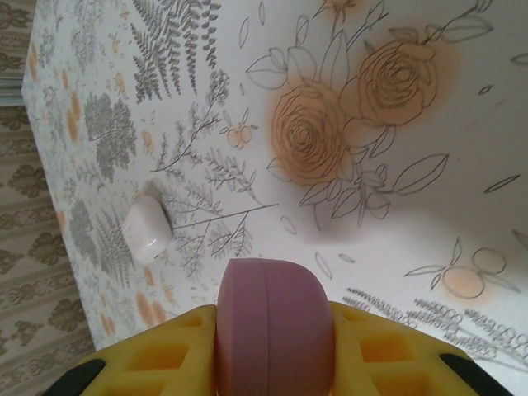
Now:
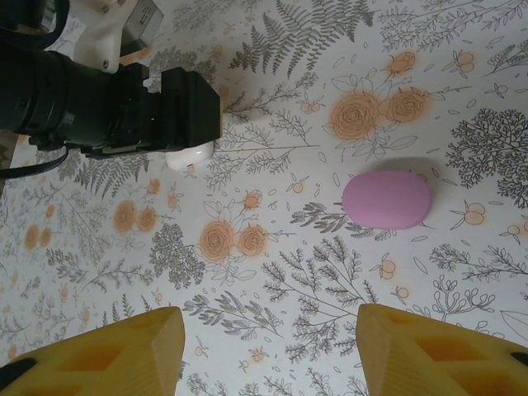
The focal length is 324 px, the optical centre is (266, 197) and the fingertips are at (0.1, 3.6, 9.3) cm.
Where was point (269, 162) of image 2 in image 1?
[228, 239]
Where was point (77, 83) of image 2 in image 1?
out of view
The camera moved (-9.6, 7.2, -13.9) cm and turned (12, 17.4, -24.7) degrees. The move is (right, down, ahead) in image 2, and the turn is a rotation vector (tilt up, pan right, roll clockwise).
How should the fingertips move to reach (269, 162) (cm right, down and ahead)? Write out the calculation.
Same point in image 1: (228, 239)
Lens distortion: small
Corrected for the turn = (228, 239) rotated by (-12, -17.4, 24.7) degrees = (87, 271)
Disparity in x = 87 - 269 = -182 px
Pixels from centre = 87 - 266 = -179 px
Depth = (focal length × move right - pixels from centre × move ahead) / disparity = (324 × (-9.6) - (-179) × (-13.9)) / (-182) = (-3110.4 - 2488.1) / (-182) = -5598.5 / (-182) = 30.8 cm
Right of the camera = (x - centre x) × depth / focal length = (269 - 266) × 30.8 / 324 = 0.3 cm
Down from the camera = (y - centre y) × depth / focal length = (162 - 197) × 30.8 / 324 = -3.3 cm
Offset = (right, down, depth) - fingertips = (0.3, -3.3, 30.8) - (0.1, 3.6, 9.3) = (0.2, -6.9, 21.5) cm
Between the fingers? no
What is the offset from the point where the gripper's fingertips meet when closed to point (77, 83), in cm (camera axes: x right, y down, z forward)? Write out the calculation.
Same point in image 1: out of view, so can't triangulate
Estimated depth ≈ 21.0 cm
Right of the camera ≈ -12.4 cm
Down from the camera ≈ -7.5 cm
Offset = (right, down, depth) - fingertips = (-12.4, -7.5, 21.0) - (0.1, 3.6, 9.3) = (-12.5, -11.1, 11.7) cm
Between the fingers? no
